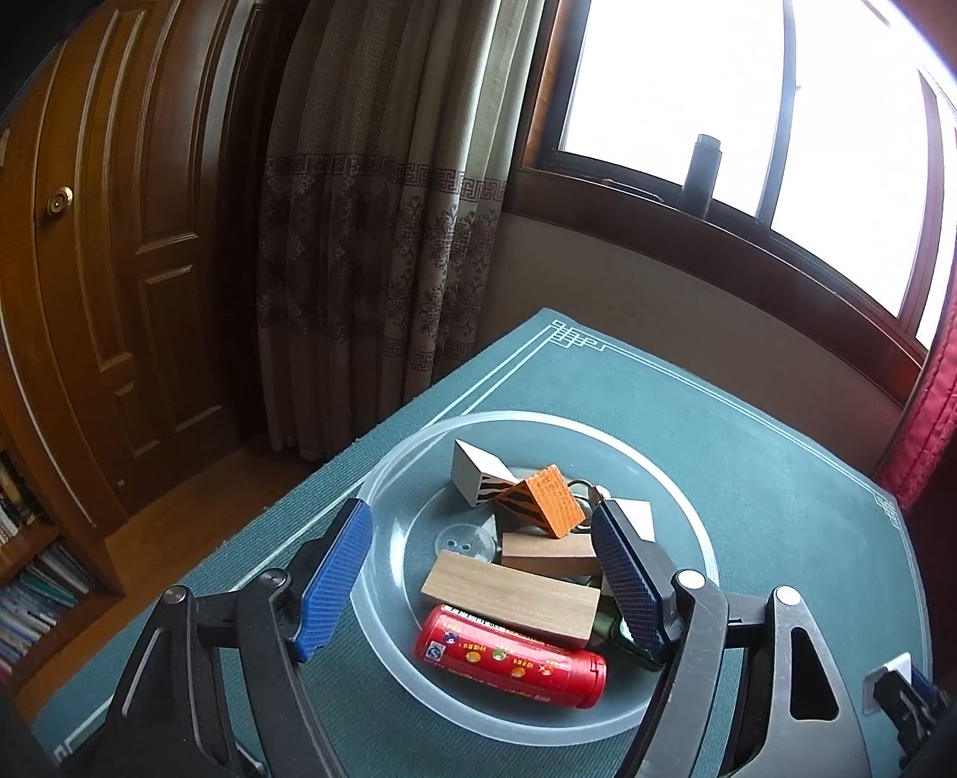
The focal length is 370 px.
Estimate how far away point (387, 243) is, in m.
0.731
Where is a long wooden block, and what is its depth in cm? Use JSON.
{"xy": [549, 608], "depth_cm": 15.8}
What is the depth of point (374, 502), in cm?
19.2
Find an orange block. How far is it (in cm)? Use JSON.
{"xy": [543, 501], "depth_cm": 21.2}
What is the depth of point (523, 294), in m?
0.801
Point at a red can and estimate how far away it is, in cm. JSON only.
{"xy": [456, 641], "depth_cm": 13.8}
